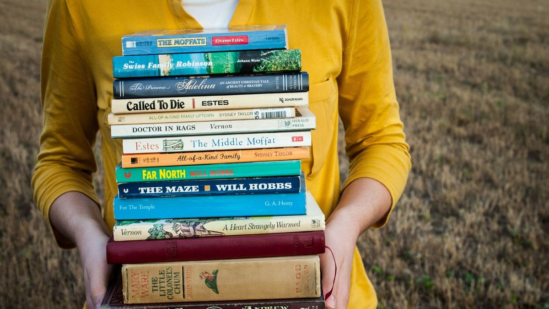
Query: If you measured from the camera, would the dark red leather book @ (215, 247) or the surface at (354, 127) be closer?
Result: the dark red leather book @ (215, 247)
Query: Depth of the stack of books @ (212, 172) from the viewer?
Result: ~76 centimetres
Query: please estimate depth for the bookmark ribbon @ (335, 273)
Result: ~80 centimetres
